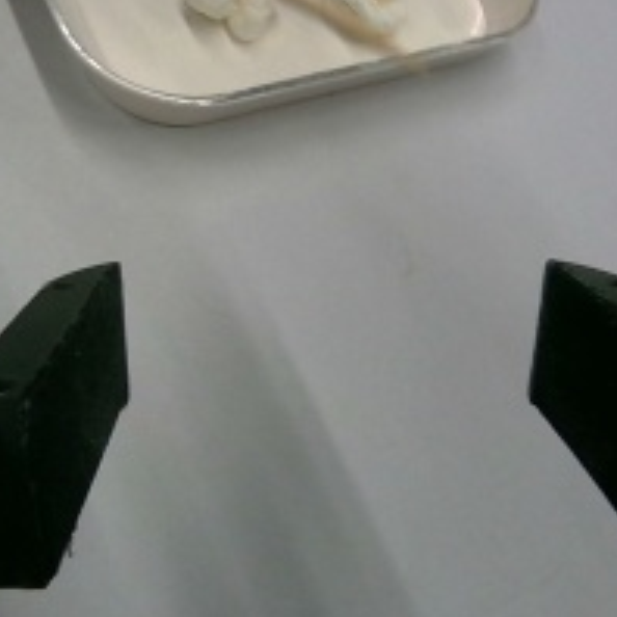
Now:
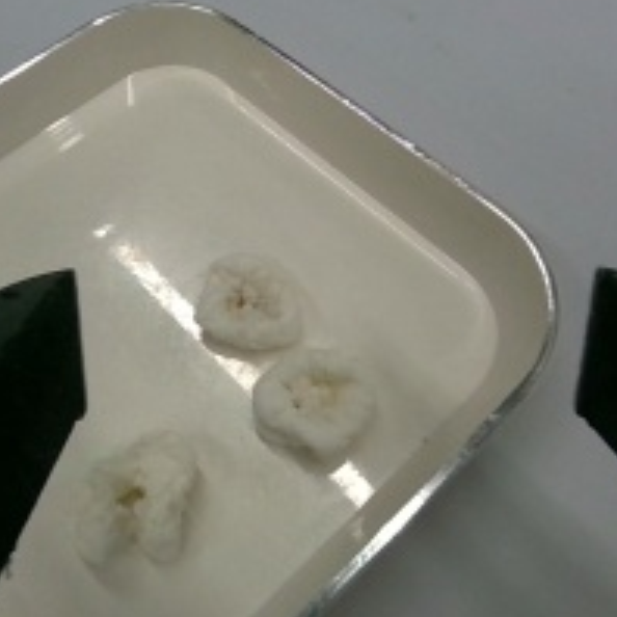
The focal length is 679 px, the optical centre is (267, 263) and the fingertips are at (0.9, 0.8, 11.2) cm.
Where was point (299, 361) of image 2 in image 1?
out of view
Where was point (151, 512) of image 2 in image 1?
[252, 0]
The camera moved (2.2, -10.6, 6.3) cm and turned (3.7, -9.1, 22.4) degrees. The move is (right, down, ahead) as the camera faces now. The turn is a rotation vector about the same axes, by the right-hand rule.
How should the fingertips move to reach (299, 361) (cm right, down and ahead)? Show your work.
In image 1: out of view, so can't triangulate
Depth by eye ~ 14.1 cm
Right of the camera = (x - centre x) * depth / focal length = (299 - 267) * 14.1 / 679 = 0.7 cm
Down from the camera = (y - centre y) * depth / focal length = (361 - 263) * 14.1 / 679 = 2.0 cm
Offset = (right, down, depth) - fingertips = (0.7, 2.0, 14.1) - (0.9, 0.8, 11.2) = (-0.2, 1.2, 2.9) cm
Between the fingers? no
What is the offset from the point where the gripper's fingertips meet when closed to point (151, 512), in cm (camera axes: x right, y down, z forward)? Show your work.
In image 1: (252, 0)
Lens distortion: small
Without the rotation = (252, 0) rotated by (-3.7, 9.1, -22.4) degrees = (268, 53)
Disparity in y = 53 - 512 = -459 px
Pixels from centre = 53 - 263 = -210 px
Depth = (focal length * move down - pixels from centre * move ahead) / disparity = (679 * (-10.6) - (-210) * 6.3) / (-459) = (-7197.4 - (-1323)) / (-459) = -5874.4 / (-459) = 12.8 cm
Right of the camera = (x - centre x) * depth / focal length = (151 - 267) * 12.8 / 679 = -2.2 cm
Down from the camera = (y - centre y) * depth / focal length = (512 - 263) * 12.8 / 679 = 4.7 cm
Offset = (right, down, depth) - fingertips = (-2.2, 4.7, 12.8) - (0.9, 0.8, 11.2) = (-3.1, 3.9, 1.6) cm
Between the fingers? no
